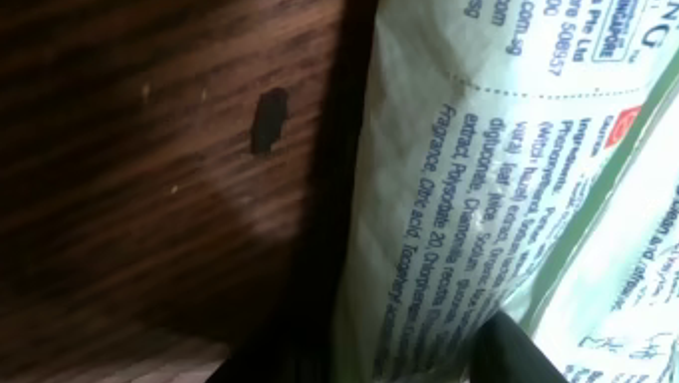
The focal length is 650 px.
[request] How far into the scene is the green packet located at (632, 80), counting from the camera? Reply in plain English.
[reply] The depth is 0.070 m.
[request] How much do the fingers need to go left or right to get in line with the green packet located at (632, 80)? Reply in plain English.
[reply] I'd say 0.027 m to the right.
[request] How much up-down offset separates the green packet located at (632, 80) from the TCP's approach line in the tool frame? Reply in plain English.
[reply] Estimate: 0.045 m up.
